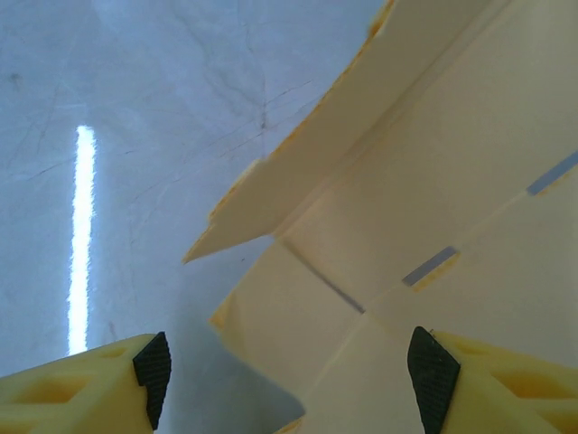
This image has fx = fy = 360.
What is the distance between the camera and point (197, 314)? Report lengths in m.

0.132 meters

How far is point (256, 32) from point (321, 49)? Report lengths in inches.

1.2 inches

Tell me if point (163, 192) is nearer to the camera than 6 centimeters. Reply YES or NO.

NO

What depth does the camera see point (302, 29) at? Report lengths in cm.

15.6 centimeters

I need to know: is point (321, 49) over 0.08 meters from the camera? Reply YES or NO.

YES

